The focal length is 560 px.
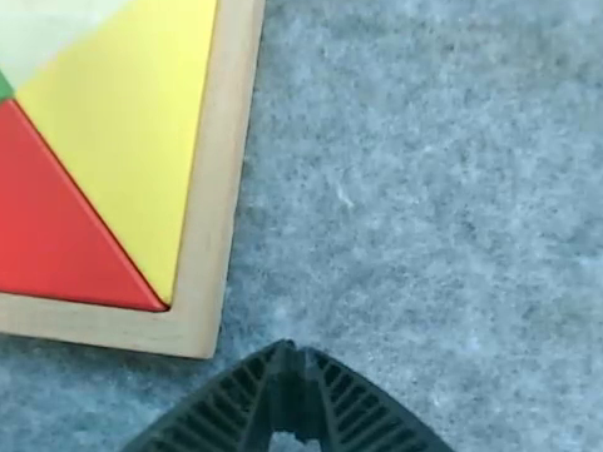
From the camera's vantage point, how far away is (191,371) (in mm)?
138

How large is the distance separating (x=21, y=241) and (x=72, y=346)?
1.11 inches

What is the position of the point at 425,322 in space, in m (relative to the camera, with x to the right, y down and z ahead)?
(0.030, 0.023, 0.133)

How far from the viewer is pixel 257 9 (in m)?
0.147

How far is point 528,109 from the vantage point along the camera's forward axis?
0.139 m

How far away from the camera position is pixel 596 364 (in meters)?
0.126

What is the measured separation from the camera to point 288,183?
5.66 inches

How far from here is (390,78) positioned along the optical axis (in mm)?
145

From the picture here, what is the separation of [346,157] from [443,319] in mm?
47

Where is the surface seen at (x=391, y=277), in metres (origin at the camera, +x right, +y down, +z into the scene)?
(0.022, 0.012, 0.136)

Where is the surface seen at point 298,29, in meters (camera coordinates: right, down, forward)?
(-0.001, -0.051, 0.151)

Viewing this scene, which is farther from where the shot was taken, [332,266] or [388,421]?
[332,266]

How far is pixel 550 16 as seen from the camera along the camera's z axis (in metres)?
0.142

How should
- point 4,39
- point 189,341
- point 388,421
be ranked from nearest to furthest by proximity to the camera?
point 388,421 < point 189,341 < point 4,39

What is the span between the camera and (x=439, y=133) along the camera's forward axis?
0.141 metres

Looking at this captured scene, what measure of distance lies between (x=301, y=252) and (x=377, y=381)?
0.036 m

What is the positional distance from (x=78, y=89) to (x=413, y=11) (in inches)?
3.41

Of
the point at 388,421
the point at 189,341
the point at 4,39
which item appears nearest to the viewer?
the point at 388,421

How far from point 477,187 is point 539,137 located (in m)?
0.020

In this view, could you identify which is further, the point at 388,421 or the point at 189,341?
the point at 189,341

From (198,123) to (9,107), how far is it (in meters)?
0.048

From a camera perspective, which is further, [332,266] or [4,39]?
[4,39]

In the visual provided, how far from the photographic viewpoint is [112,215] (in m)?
0.138
